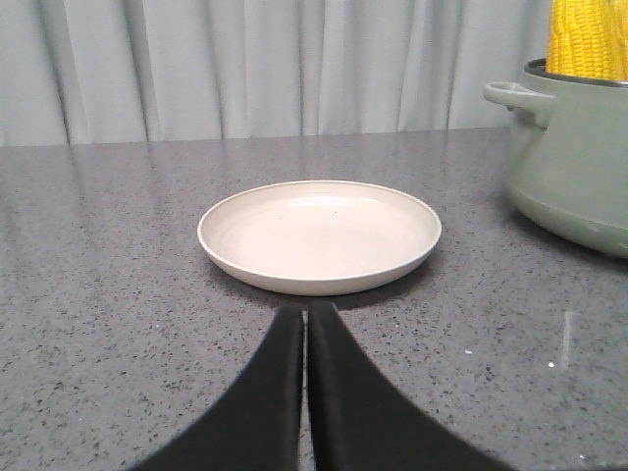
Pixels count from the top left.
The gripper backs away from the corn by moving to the left.
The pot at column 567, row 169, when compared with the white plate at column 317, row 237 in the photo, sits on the right.
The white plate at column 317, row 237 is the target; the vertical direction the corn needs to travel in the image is down.
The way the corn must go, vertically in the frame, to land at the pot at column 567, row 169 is down.
